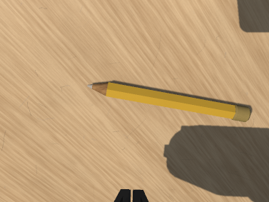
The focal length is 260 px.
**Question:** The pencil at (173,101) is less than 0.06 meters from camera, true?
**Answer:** nope

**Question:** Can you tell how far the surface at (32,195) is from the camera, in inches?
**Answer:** Maybe 8.0 inches.

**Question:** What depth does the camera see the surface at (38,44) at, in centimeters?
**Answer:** Its depth is about 13.7 centimeters.

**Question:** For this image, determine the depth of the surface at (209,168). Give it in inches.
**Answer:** Close to 7.0 inches.

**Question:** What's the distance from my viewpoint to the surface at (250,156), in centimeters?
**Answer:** That's 17.1 centimeters.

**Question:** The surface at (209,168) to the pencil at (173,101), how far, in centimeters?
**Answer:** approx 6.6 centimeters

